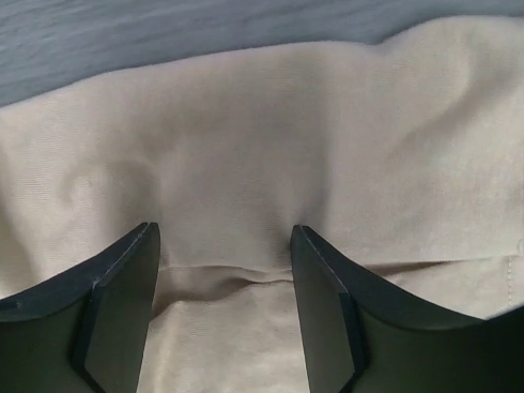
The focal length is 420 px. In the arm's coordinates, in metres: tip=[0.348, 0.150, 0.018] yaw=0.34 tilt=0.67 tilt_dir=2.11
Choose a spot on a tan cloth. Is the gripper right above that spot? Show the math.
Tan cloth: at (417, 147)
Going straight down, the gripper lands at: (224, 234)
Gap right in the picture ≈ 0.065 m
Gap up in the picture ≈ 0.033 m
Picture right, in the arm's axes = (cos(yaw), sin(yaw)) = (cos(0.34), sin(0.34)) = (0.943, 0.333)
Picture up, in the arm's axes = (-sin(yaw), cos(yaw)) = (-0.333, 0.943)
Move = gap right × picture right + gap up × picture up = 0.065 × (0.943, 0.333) + 0.033 × (-0.333, 0.943) = (0.050, 0.053) m
New position = tip + move = (0.348, 0.150) + (0.050, 0.053) = (0.398, 0.203) m
Length of the move = √(0.050² + 0.053²) = 0.073 m
Lined up (within 0.02 m)? 0.073 ≥ 0.02, so no
